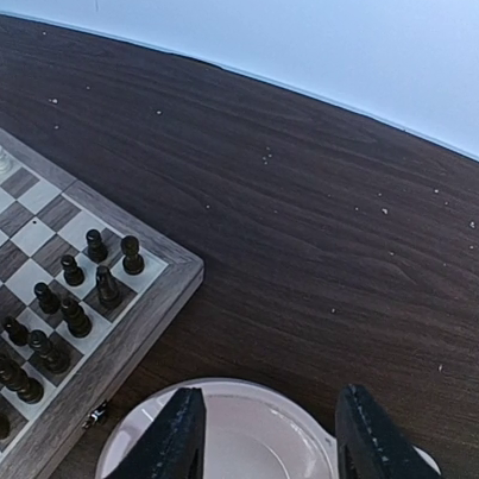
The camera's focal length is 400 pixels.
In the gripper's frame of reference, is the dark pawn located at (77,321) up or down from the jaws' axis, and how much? Down: 8.3 centimeters.
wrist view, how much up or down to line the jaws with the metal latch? Down: 13.6 centimeters.
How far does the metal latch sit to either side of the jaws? Left: 11.1 centimeters.
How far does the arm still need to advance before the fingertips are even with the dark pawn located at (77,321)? 11.5 centimeters.
